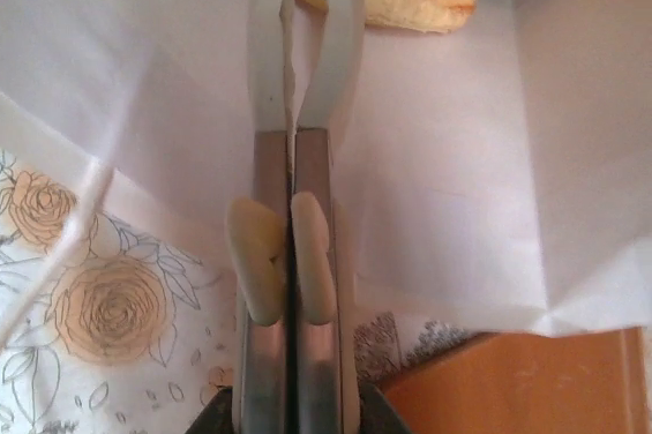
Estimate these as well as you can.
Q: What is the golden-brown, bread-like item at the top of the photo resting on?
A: A pale, whitish surface.
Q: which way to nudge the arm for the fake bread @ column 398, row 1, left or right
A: right
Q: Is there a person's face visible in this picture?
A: No, there is no face in view.
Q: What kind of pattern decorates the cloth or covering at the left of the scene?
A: It has a floral pattern with orange roses and outlined leaves.
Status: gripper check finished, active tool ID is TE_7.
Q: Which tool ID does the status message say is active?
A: The active tool ID is TE_7.
